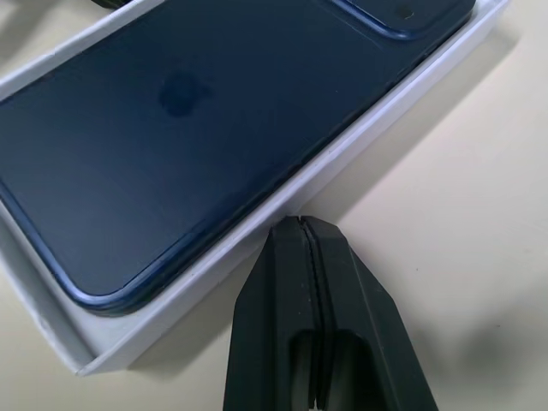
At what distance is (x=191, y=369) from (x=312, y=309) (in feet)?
0.177

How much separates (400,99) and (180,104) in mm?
66

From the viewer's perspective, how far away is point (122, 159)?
0.300ft

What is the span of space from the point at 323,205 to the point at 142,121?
0.061 m

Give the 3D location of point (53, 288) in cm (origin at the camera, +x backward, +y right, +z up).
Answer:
(-8.6, -5.6, -2.1)

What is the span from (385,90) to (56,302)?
10.7 cm

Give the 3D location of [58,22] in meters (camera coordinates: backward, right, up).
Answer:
(-0.167, -0.106, 0.091)

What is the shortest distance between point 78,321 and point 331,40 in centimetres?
10.7

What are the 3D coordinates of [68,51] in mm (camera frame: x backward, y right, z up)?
(-112, -67, 51)

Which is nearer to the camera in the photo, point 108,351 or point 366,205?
point 108,351

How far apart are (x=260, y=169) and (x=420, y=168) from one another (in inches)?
2.45

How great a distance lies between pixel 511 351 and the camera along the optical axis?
9.4 cm

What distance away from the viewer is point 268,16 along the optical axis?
0.369 feet

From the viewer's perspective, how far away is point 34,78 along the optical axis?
0.356 ft

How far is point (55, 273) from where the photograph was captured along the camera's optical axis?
8.1 centimetres

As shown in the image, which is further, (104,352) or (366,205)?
(366,205)

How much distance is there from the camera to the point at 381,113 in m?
0.100

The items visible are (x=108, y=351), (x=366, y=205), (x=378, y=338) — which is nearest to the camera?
(x=378, y=338)

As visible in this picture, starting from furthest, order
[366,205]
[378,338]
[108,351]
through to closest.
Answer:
[366,205] → [108,351] → [378,338]

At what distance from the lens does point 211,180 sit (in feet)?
0.286

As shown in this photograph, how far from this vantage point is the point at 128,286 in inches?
3.03

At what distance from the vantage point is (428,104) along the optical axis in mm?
127

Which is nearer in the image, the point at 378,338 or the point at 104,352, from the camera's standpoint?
the point at 378,338
